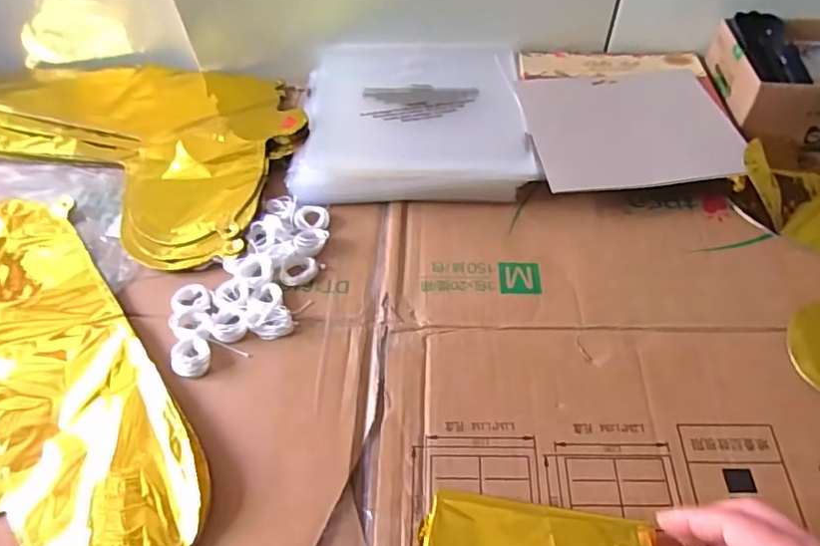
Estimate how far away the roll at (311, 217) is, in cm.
48.5
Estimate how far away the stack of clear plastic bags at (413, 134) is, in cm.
55.4
